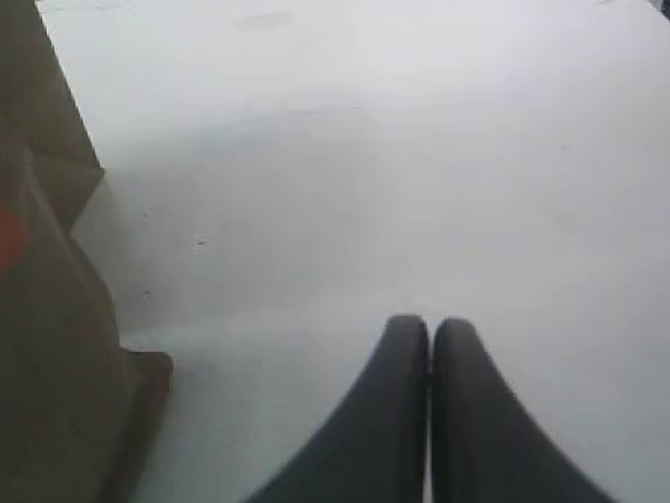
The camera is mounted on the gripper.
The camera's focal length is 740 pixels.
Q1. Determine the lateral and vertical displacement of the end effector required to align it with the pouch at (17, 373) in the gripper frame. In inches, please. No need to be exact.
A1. It's 5 in left and 3 in down.

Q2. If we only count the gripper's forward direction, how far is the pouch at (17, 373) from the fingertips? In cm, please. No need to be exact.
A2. Still 10 cm.

